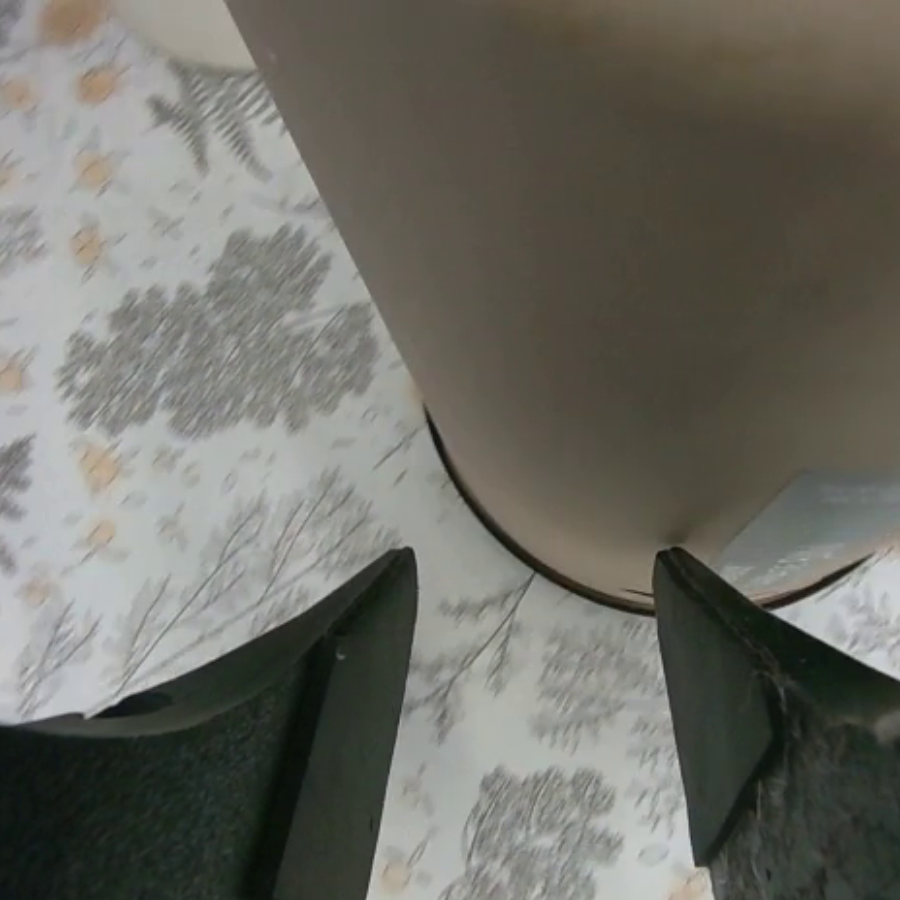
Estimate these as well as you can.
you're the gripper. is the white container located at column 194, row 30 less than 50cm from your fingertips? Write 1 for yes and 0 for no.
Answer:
1
